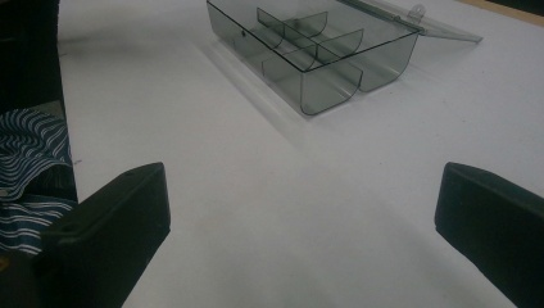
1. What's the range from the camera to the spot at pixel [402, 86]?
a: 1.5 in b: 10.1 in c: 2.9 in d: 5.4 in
b
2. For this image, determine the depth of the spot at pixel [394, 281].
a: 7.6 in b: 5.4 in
b
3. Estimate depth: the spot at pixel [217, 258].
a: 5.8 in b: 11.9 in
a
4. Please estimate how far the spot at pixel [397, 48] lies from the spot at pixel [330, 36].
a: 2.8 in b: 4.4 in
b
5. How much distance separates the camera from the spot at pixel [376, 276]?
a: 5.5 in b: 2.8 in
a
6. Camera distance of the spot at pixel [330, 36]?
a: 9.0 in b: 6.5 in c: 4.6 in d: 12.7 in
d
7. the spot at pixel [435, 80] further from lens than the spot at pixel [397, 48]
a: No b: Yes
b
